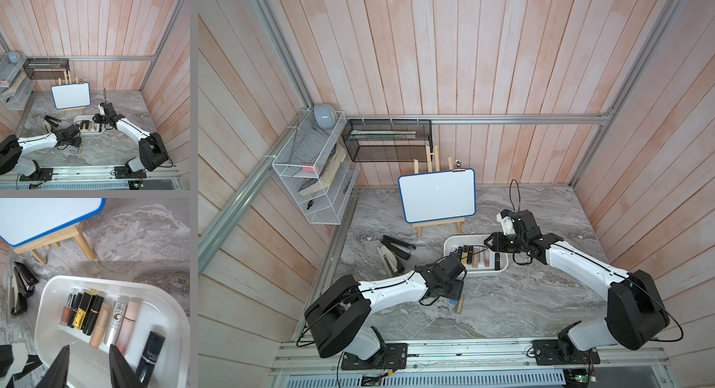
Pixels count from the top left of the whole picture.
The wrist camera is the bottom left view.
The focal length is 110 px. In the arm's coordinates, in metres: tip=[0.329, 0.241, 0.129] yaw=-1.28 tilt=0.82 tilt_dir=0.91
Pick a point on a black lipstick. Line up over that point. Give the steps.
Black lipstick: pixel (150, 354)
Where the gripper would land: (123, 332)
Offset right in the image ~ 0.039 m
Offset up in the image ~ -0.023 m
Image right, in the arm's axes = (cos(yaw), sin(yaw)) = (cos(-1.28), sin(-1.28)) = (0.287, -0.958)
Image up, in the arm's axes = (-sin(yaw), cos(yaw)) = (0.958, 0.287)
Move = offset right * image right + offset up * image up = 0.039 * (0.287, -0.958) + (-0.023) * (0.958, 0.287) = (-0.011, -0.044) m
Goal = tip + move = (0.329, 0.241) + (-0.011, -0.044) = (0.318, 0.197) m
Length of the move = sqrt((-0.011)**2 + (-0.044)**2) = 0.045 m
Lined up before moving (within 0.02 m)? 0.045 >= 0.02, so no
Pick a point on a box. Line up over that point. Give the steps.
Box: pixel (42, 313)
Where the gripper would land: (123, 332)
Offset right in the image ~ -0.161 m
Offset up in the image ~ 0.030 m
Image right, in the arm's axes = (cos(yaw), sin(yaw)) = (cos(-1.28), sin(-1.28)) = (0.287, -0.958)
Image up, in the arm's axes = (-sin(yaw), cos(yaw)) = (0.958, 0.287)
Move = offset right * image right + offset up * image up = -0.161 * (0.287, -0.958) + 0.030 * (0.958, 0.287) = (-0.017, 0.163) m
Goal = tip + move = (0.329, 0.241) + (-0.017, 0.163) = (0.312, 0.404) m
Length of the move = sqrt((-0.017)**2 + 0.163**2) = 0.164 m
Lined up before moving (within 0.02 m)? 0.164 >= 0.02, so no
